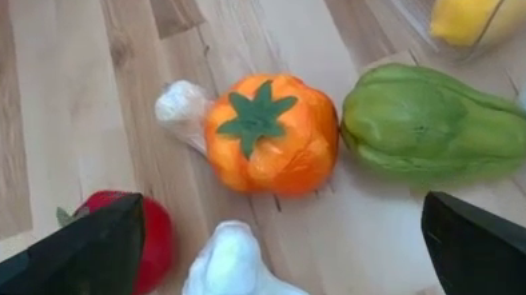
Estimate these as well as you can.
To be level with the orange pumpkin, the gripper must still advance 126 millimeters.
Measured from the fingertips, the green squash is 151 millimeters away.
